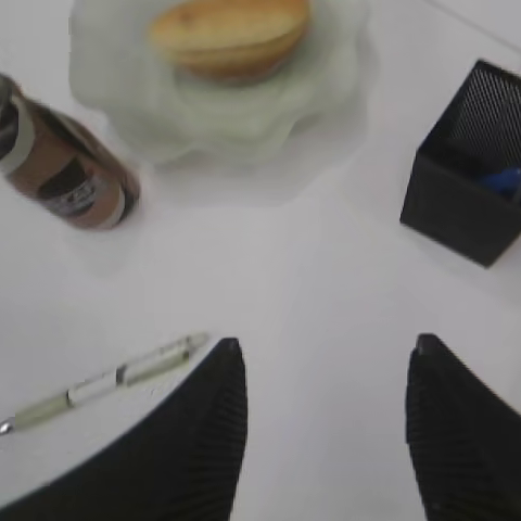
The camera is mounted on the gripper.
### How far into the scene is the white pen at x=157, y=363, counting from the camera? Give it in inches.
The distance from the camera to the white pen at x=157, y=363 is 14.2 inches.

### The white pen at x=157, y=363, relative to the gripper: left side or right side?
Horizontally, the white pen at x=157, y=363 is offset from the gripper to the left.

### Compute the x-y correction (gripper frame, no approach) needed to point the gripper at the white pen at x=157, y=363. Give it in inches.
The in-plane displacement from the gripper axis to the white pen at x=157, y=363 amounts to 4.3 inches left and 6.0 inches down.

